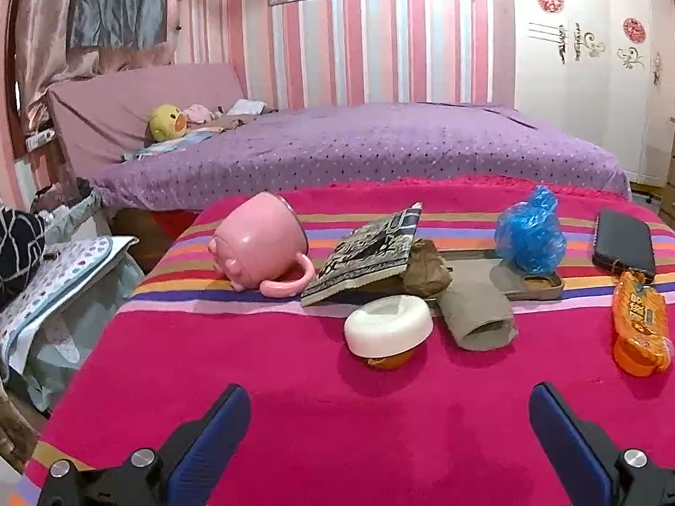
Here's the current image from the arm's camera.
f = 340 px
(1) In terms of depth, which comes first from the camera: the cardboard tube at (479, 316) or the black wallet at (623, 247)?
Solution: cardboard tube
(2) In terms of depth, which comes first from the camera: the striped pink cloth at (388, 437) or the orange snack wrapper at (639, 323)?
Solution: striped pink cloth
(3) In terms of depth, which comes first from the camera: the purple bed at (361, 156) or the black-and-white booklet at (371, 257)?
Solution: black-and-white booklet
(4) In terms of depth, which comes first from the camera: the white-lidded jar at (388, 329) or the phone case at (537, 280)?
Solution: white-lidded jar
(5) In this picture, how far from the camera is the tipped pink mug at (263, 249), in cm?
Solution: 27.5
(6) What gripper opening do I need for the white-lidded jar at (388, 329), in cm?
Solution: 5.9
